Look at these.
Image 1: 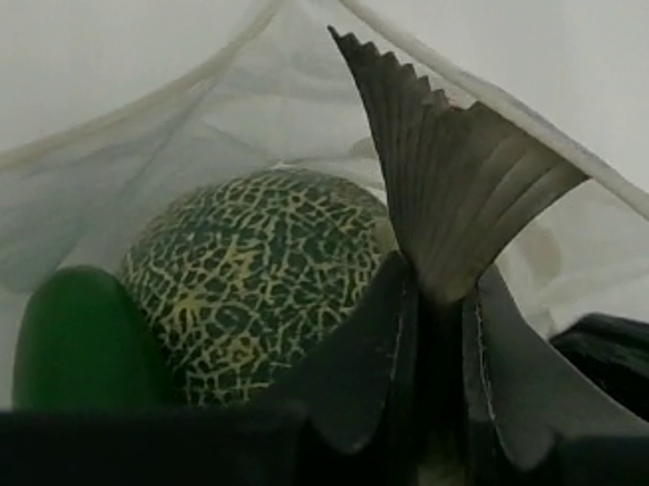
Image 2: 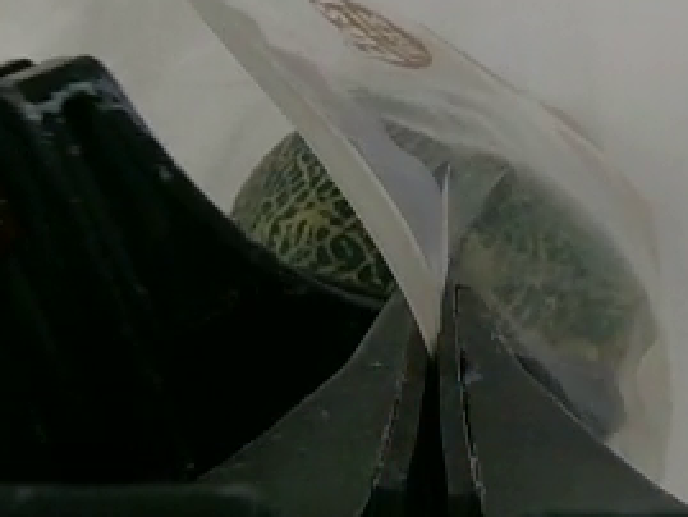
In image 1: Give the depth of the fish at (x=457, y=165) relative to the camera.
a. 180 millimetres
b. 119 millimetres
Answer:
b.
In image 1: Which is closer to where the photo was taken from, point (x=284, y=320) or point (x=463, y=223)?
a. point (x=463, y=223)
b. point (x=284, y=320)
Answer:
a.
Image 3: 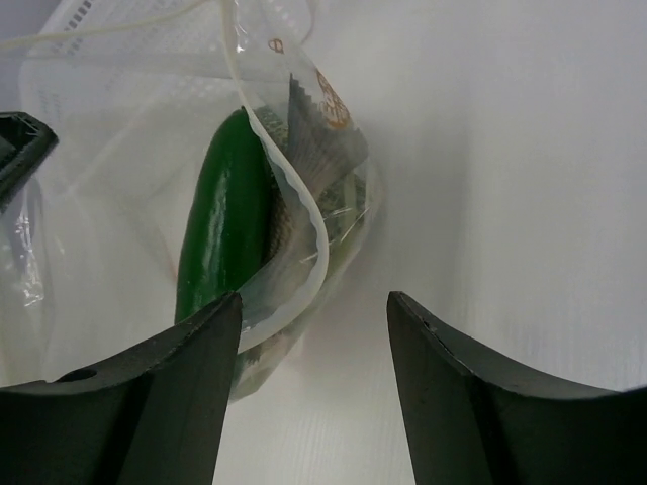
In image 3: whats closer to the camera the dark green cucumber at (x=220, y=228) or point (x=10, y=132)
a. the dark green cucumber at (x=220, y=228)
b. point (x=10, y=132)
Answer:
b.
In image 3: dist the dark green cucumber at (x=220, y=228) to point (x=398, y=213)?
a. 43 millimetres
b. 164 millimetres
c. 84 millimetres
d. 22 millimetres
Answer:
b.
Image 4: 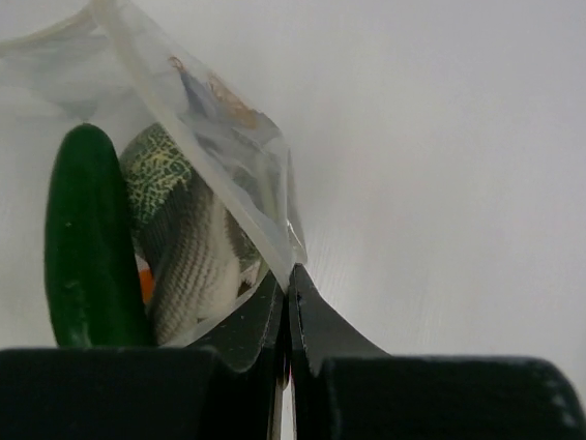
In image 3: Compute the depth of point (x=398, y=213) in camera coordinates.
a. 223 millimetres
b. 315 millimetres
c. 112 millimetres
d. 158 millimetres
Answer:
b.
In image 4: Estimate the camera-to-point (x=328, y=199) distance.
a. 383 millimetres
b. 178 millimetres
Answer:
a.
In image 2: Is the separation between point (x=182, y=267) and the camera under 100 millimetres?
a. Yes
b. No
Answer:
b.
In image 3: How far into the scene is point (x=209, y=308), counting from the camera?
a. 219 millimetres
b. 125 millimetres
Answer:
b.
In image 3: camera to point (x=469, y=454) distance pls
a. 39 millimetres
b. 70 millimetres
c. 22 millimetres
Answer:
b.
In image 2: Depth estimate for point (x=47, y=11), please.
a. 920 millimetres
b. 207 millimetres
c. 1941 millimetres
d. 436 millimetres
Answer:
d.
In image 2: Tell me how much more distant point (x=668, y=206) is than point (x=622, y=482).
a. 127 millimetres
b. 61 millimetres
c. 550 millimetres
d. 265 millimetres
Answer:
d.
